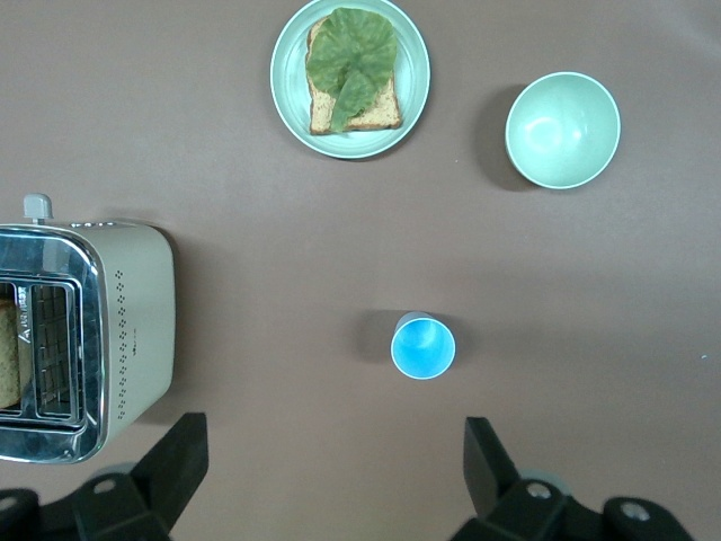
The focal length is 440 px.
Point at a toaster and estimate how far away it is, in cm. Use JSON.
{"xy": [88, 286], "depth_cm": 43.4}
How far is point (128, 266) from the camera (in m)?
0.486
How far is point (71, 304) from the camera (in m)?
0.439
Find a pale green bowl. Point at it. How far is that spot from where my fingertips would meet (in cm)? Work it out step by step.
Where the fingertips would meet: pixel (336, 440), depth ≈ 16.4 cm
Pale green bowl: pixel (564, 121), depth ≈ 55.0 cm
Forward = object depth − fingertip depth = 55.0 − 16.4 = 38.6 cm
Right of the fingertips ≈ 26.5 cm
Down from the fingertips ≈ -25.8 cm
Distance = √(forward² + right² + down²) = √(38.6² + 26.5² + (-25.8)²) = 53.5 cm
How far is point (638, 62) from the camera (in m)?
0.552
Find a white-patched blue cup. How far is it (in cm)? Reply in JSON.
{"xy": [421, 344], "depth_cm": 59.3}
